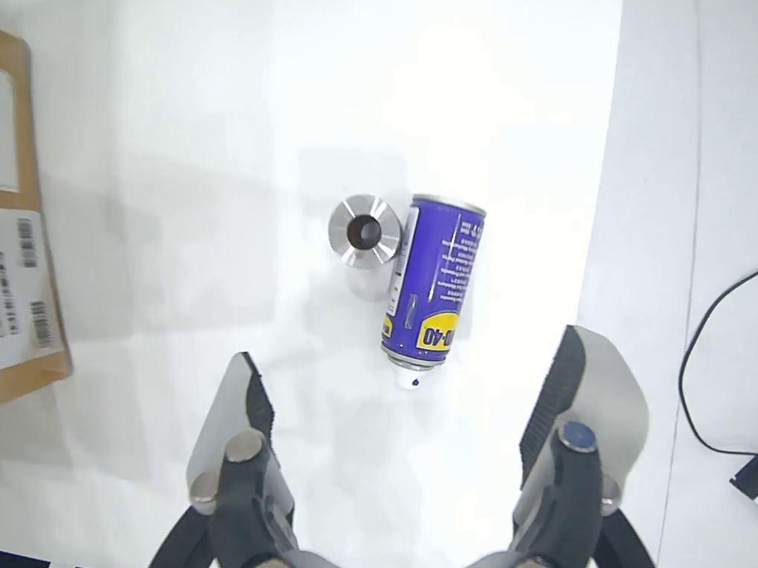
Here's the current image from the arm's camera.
How wide do my fingers need to spread to hold the short metal cylinder at [364, 229]? Tell me briefly.
Answer:
Approximately 0.039 metres.
How wide must the gripper open to fit around the blue spray can? Tell me briefly.
Answer:
Looks like 0.043 metres.
longest dimension the blue spray can
Tell me briefly.
Answer:
Somewhere around 0.120 metres.
From where this photo was taken, how far away is the blue spray can? Tell me briefly.
Answer:
About 0.197 metres.
